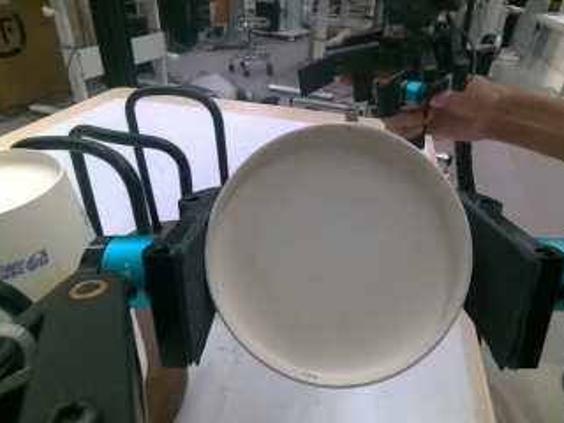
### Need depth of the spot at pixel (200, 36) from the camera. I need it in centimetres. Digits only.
370.5

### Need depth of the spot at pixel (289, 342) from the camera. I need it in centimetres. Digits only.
7.9

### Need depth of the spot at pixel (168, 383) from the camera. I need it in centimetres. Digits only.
19.9

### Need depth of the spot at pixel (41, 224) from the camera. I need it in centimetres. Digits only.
13.4

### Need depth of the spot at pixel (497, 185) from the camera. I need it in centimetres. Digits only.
177.2

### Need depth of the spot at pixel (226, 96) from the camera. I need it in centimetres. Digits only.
196.8

